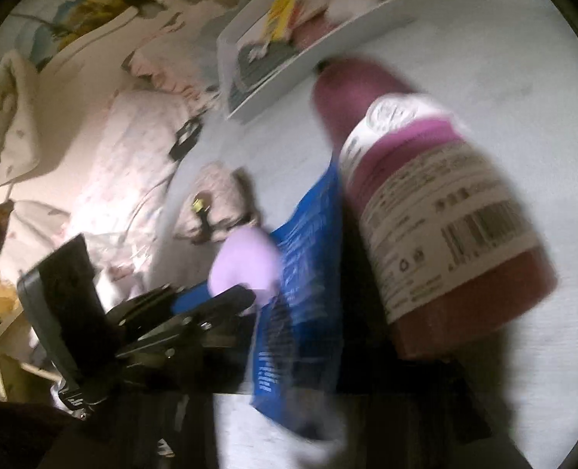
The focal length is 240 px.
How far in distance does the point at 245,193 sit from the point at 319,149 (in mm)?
90

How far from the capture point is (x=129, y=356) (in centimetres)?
10.9

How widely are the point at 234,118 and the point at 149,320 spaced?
0.859ft

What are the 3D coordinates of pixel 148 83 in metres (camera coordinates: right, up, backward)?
(-0.539, 0.589, -0.653)

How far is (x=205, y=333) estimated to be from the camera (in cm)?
13.8

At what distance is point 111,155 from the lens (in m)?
0.54

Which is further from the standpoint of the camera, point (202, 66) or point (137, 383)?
point (202, 66)

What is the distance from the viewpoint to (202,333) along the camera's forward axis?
137 mm

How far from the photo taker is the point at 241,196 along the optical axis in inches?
7.35

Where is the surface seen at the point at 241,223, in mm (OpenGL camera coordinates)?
(-37, 8, -183)

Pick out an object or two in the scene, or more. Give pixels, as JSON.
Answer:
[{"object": "packet", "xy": [302, 291]}]

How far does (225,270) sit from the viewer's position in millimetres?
160

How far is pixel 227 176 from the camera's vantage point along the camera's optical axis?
19.3 centimetres

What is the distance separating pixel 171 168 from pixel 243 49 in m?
0.45

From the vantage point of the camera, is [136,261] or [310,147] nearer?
[310,147]

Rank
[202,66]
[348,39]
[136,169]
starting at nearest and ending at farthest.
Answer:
1. [348,39]
2. [202,66]
3. [136,169]

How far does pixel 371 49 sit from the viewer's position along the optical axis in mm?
148

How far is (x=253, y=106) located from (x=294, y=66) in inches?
3.18
